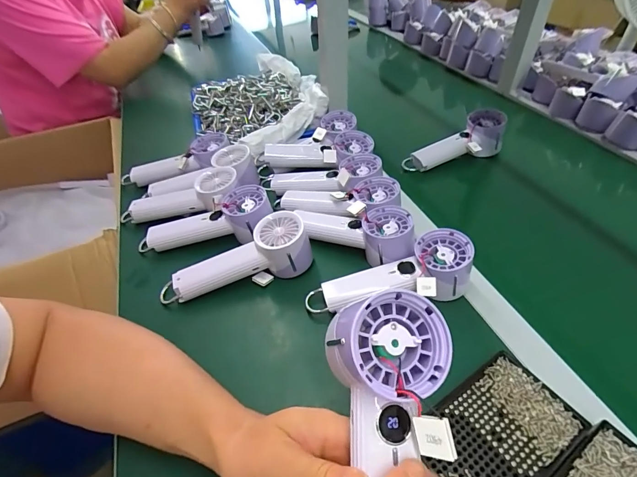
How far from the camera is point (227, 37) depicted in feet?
4.464

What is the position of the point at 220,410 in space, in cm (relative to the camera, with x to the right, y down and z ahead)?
(-7.4, 12.9, 27.2)

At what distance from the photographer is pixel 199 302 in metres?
0.445

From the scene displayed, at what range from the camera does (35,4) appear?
0.762m

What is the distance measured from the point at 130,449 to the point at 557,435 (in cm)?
36.9

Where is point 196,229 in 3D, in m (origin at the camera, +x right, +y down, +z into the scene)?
(-0.170, -0.013, 0.502)

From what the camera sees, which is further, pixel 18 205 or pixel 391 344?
pixel 18 205

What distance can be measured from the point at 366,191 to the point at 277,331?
231mm

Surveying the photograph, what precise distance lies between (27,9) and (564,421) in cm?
113.2

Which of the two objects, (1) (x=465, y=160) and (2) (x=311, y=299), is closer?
(2) (x=311, y=299)

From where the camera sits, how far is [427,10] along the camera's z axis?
3.545 ft

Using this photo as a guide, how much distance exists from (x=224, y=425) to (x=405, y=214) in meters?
0.314

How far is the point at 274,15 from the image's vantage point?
210.4 centimetres

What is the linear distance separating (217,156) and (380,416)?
0.487 meters

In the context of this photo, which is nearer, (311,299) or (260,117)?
(311,299)

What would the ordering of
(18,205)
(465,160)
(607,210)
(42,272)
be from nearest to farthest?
(42,272) → (465,160) → (607,210) → (18,205)

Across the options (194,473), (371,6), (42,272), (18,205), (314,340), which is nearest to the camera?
(194,473)

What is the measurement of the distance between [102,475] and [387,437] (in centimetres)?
44.3

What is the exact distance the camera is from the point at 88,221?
0.856 metres

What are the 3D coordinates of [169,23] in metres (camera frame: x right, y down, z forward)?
(-0.376, -0.542, 0.910)

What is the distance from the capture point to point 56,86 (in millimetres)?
876

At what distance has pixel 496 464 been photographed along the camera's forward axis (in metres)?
0.298

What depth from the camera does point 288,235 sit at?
0.442m
